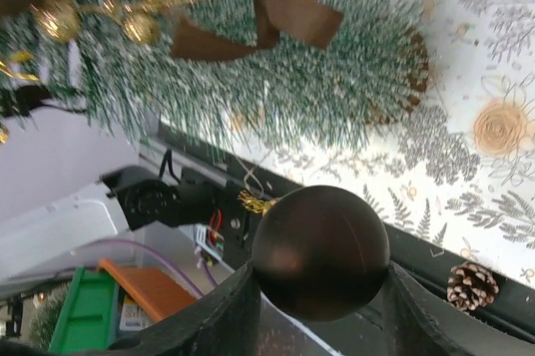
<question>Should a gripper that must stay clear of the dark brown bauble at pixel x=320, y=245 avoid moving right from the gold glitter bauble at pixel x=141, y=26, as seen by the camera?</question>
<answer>yes</answer>
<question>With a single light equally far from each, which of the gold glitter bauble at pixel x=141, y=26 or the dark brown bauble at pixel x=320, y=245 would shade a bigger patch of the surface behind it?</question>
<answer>the dark brown bauble</answer>
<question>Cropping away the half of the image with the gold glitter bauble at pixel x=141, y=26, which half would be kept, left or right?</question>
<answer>right</answer>
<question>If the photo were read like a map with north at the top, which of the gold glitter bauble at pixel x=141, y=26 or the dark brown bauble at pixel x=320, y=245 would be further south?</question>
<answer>the dark brown bauble</answer>
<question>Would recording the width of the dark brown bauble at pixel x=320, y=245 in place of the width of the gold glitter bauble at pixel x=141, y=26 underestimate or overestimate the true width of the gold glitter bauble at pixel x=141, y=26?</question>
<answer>overestimate</answer>
